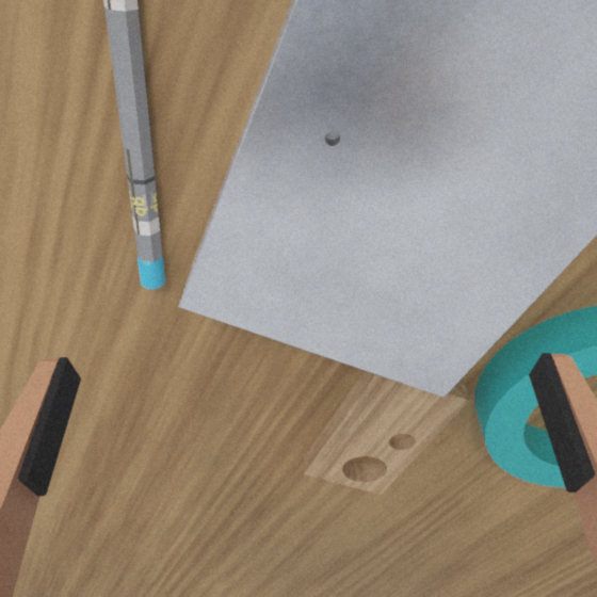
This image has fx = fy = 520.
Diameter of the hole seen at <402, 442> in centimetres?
about 1.5 centimeters

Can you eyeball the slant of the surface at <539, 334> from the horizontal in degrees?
about 90 deg

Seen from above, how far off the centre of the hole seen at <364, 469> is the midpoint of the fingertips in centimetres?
about 18.6 centimeters

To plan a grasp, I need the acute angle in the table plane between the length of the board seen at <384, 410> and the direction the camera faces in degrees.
about 20 deg

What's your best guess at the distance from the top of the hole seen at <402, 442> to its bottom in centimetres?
about 0.8 centimeters

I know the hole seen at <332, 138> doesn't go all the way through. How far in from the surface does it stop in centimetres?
about 0.5 centimeters

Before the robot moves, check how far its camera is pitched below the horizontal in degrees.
about 51 deg

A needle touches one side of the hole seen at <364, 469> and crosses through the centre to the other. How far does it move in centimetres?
about 2.6 centimeters

